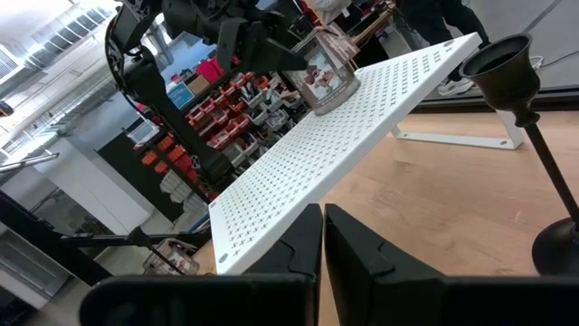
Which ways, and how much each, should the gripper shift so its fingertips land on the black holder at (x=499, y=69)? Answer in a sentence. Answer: Seen from the gripper's frame, the fingertips reach the black holder at (x=499, y=69) by moving 8.9 centimeters right, 5.0 centimeters up and 5.1 centimeters forward.
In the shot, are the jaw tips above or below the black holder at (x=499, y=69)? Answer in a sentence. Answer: In the shot, the jaw tips are below the black holder at (x=499, y=69).
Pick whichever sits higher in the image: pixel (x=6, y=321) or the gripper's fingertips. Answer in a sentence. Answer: In the image, the gripper's fingertips appear higher than pixel (x=6, y=321).
